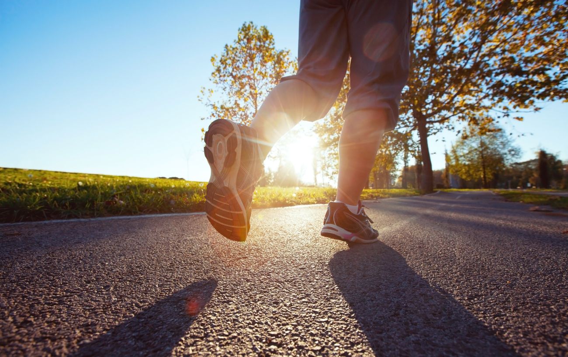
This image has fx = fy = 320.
What's your best estimate of how long the black running shoe located at [231, 177] is? -> ~0.313 m
Checking: how far is the white shoe midsole located at [344, 233] from my camera right now? -> ~0.961 m
